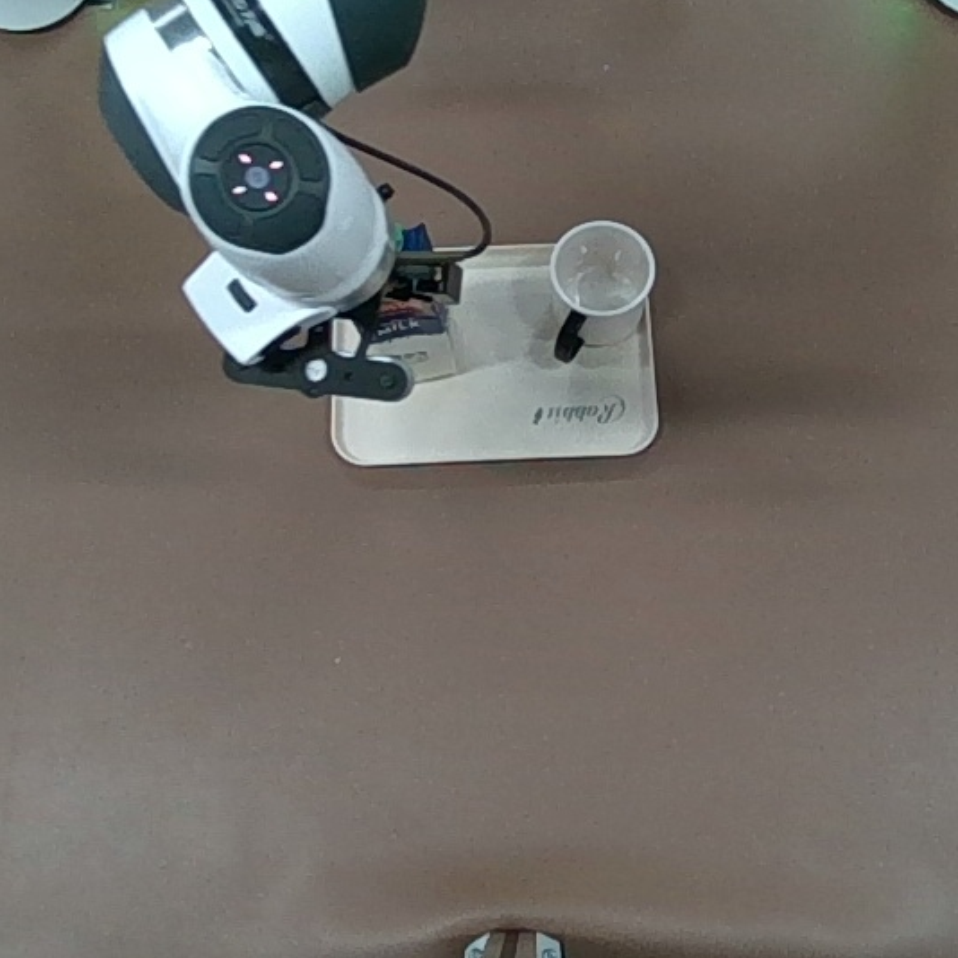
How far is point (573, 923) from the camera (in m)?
0.95
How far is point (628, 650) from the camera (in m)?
1.04
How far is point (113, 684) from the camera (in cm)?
104.5
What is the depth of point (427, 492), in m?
1.10
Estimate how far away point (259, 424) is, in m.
1.12
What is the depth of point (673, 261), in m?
1.17
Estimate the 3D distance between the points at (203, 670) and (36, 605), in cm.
16.6
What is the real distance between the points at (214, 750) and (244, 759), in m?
0.03
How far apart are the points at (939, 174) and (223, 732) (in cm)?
87.7
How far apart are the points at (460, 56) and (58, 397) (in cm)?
53.5
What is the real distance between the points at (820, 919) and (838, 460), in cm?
39.3
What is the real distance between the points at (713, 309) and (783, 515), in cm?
21.3
